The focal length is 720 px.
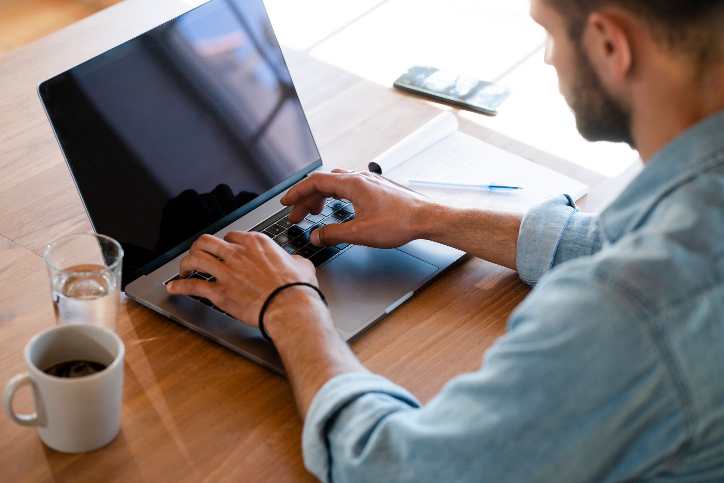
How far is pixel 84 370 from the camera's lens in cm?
79

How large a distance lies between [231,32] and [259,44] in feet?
0.16

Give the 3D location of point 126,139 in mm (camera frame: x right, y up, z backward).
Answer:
(-332, 144, -1018)

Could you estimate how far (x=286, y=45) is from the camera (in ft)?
5.64

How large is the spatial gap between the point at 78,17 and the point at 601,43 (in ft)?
9.71

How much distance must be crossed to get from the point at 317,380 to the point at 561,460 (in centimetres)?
30

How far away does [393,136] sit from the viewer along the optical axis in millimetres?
1405

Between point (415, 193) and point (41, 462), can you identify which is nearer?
point (41, 462)

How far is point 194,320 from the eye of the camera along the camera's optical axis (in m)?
0.98

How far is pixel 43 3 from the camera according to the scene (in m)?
3.29

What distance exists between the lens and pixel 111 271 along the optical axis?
88 cm

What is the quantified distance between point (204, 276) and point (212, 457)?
0.30 m

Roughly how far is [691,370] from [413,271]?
521 mm

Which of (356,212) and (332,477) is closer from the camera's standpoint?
(332,477)

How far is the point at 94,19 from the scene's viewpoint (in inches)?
70.6

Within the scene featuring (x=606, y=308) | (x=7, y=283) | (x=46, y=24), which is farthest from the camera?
(x=46, y=24)

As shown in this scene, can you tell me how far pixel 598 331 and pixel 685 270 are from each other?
0.31 ft

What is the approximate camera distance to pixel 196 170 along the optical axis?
1.10 meters

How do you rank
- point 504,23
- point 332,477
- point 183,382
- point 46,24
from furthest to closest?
point 46,24, point 504,23, point 183,382, point 332,477

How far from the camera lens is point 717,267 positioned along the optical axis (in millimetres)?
617

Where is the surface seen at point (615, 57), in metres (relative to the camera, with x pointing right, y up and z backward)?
(0.26, 0.19, -0.73)

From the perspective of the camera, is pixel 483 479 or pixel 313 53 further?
pixel 313 53

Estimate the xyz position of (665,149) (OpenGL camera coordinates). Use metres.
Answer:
(0.30, 0.09, -0.71)
